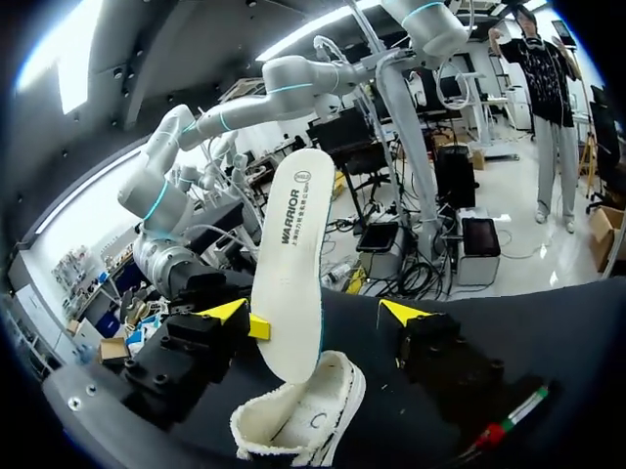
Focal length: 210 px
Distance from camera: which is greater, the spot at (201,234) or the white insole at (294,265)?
Comparing how far the spot at (201,234) and the white insole at (294,265) are from the camera, the farther is the spot at (201,234).
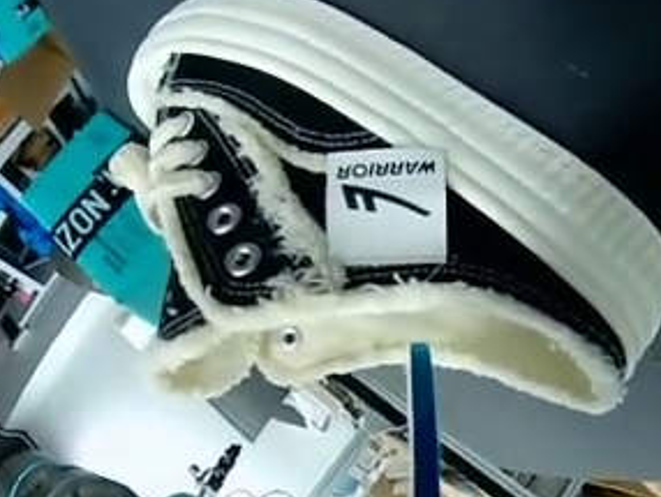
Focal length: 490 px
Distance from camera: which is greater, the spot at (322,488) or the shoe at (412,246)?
Comparing how far the spot at (322,488) and the shoe at (412,246) are from the camera, the farther is the spot at (322,488).
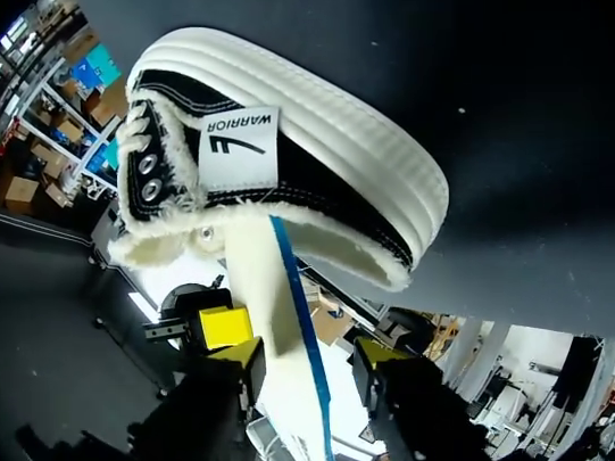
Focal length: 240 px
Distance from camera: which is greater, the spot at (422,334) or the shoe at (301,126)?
Comparing how far the spot at (422,334) and the shoe at (301,126) are from the camera, the farther is the spot at (422,334).
